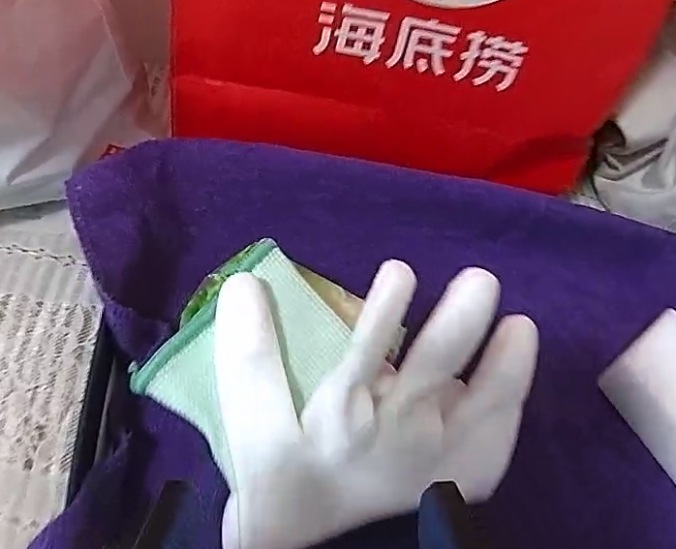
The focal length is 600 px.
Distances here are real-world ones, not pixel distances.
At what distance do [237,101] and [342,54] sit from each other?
5.7cm

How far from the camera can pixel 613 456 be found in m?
0.243

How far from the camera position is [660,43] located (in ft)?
0.986

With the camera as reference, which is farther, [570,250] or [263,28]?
[570,250]

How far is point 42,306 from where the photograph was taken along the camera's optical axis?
0.235 metres

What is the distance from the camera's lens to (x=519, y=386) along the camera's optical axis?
20.5cm

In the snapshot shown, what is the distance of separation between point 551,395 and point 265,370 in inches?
5.64

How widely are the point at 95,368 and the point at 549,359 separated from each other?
20.1 cm

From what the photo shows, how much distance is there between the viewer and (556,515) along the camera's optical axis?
0.717ft

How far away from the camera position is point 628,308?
0.304m

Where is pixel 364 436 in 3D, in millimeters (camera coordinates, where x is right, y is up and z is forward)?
(9, -51, 184)

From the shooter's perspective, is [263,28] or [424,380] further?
[263,28]

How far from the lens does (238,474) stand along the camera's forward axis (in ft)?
0.570

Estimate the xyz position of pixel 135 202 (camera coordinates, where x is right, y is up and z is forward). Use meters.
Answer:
(-0.082, 0.031, 0.233)

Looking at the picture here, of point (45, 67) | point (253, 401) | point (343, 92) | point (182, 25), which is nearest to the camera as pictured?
point (253, 401)

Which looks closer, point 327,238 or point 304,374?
point 304,374

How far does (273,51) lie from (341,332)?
141 mm

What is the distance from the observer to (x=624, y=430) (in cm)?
25.2

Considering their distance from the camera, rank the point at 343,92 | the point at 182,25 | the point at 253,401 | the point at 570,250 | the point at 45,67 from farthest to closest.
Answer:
the point at 570,250 > the point at 343,92 > the point at 182,25 > the point at 45,67 > the point at 253,401

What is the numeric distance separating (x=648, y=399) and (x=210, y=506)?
19.2cm

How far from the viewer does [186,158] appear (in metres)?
0.258

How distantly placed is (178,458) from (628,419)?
0.203m

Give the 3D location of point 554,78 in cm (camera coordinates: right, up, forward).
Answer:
(10.6, 9.8, 26.8)
